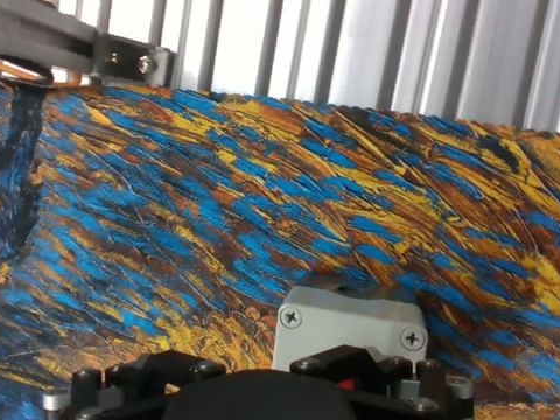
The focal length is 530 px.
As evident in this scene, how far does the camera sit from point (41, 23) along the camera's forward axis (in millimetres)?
279

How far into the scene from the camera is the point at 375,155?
33.7 centimetres

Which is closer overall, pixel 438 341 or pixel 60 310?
pixel 438 341

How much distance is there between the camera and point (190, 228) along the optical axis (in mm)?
363

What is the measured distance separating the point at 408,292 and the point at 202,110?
18.0 cm

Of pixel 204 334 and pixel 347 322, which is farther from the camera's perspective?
pixel 204 334

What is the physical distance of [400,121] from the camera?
0.331 m

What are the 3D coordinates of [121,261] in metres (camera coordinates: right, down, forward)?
(-0.113, 0.037, 0.374)

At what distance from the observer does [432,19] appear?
32.4 cm

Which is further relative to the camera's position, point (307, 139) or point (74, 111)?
point (74, 111)

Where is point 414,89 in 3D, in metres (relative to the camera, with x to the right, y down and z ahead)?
(0.083, -0.075, 0.329)

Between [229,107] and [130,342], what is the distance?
0.593 ft

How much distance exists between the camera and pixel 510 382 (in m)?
0.331

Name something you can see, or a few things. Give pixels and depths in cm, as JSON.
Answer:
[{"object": "grey box", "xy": [351, 330], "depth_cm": 26.3}]

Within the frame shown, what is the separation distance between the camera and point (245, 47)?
347 mm

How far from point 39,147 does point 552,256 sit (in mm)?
350

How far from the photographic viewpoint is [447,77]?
32.5 cm

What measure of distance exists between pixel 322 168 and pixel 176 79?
117mm
